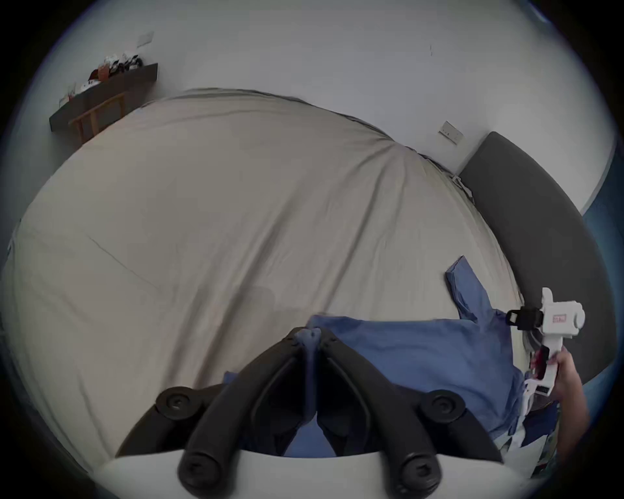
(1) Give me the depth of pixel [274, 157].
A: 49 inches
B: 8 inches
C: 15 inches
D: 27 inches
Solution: C
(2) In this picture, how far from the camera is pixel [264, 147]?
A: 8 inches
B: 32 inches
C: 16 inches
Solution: C
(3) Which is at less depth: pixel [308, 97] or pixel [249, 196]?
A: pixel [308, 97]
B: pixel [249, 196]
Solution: B
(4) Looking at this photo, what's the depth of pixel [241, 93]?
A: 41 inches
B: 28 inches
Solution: B
